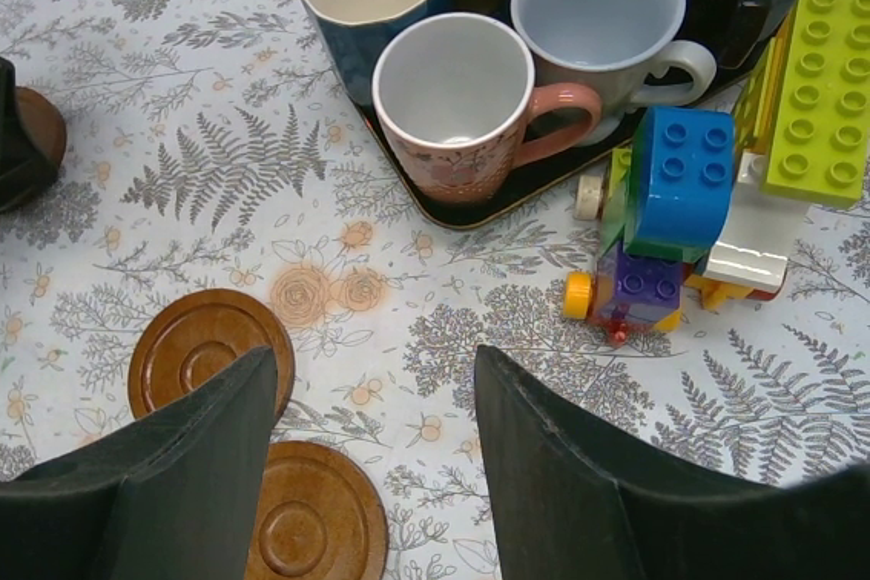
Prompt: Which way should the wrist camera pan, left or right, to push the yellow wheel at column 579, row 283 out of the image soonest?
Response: left

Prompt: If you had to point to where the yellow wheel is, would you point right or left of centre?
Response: right

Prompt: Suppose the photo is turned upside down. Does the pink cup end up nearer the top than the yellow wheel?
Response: no

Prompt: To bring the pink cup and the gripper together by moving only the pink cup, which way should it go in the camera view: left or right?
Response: left

